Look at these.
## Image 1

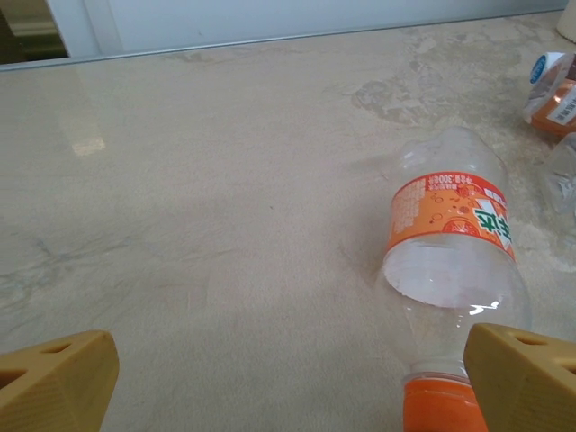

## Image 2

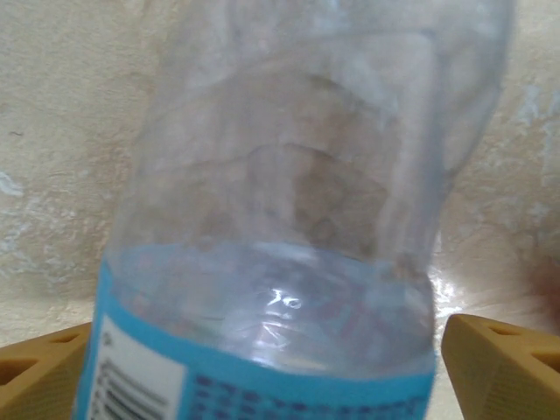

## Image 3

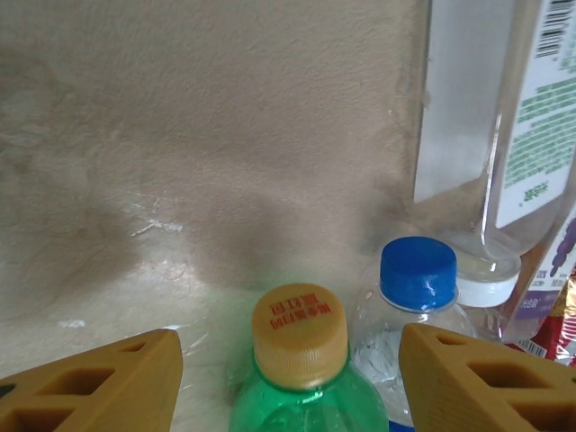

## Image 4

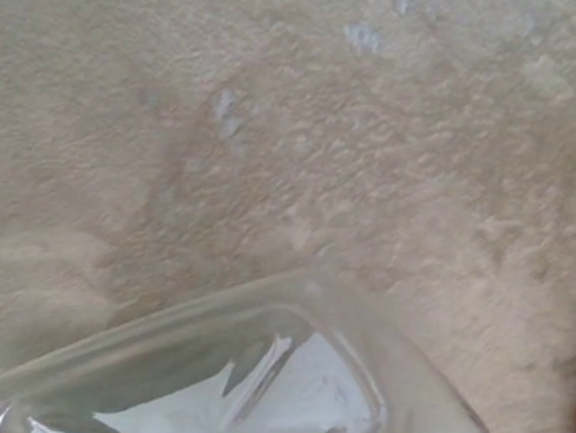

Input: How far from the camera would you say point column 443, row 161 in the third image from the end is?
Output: 9.7cm
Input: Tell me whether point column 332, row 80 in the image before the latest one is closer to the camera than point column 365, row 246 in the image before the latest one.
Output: yes
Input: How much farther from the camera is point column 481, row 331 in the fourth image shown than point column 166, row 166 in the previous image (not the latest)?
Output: 3.7cm
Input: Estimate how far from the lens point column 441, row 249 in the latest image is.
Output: 12.8cm
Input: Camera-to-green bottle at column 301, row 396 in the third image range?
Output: 10.8cm
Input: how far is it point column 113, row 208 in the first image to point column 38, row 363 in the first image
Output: 16.7cm
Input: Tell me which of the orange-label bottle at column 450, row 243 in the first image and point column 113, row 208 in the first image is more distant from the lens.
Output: point column 113, row 208 in the first image
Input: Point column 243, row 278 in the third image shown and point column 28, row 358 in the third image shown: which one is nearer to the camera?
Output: point column 28, row 358 in the third image shown
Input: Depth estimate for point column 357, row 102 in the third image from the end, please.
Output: 9.1cm
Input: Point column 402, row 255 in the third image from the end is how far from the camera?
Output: 10.6cm
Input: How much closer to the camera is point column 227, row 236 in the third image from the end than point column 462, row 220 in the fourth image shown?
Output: 2.7cm
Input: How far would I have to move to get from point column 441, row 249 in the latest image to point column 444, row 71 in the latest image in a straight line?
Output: 3.3cm
